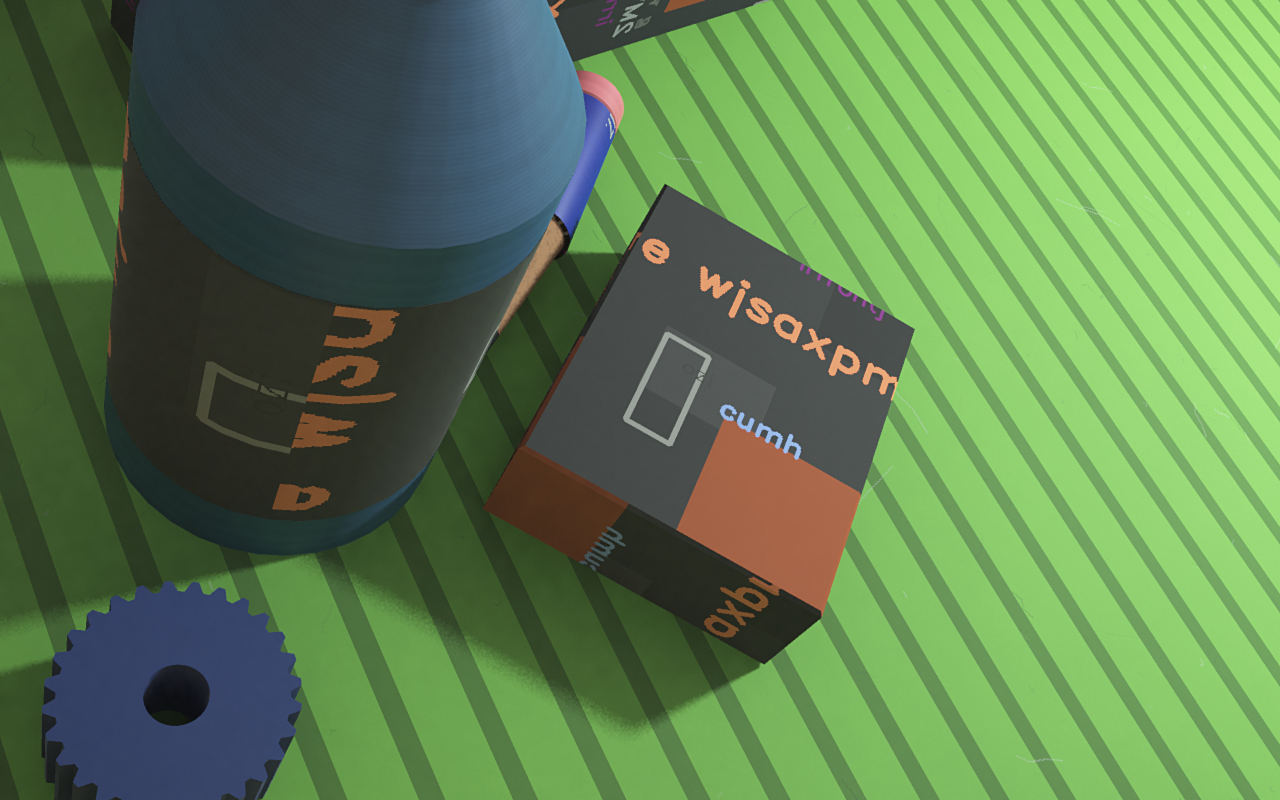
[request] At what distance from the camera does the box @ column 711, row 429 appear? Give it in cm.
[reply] 26.5
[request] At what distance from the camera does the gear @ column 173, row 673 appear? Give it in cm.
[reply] 21.2
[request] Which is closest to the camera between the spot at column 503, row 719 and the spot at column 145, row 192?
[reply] spot at column 145, row 192
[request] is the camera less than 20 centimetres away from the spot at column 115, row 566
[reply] nope
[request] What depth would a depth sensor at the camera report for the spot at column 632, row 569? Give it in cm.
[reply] 26.4
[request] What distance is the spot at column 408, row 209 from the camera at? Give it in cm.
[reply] 17.1
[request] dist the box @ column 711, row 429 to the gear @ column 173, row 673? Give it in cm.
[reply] 11.1
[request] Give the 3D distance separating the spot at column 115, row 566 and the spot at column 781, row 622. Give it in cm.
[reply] 12.4
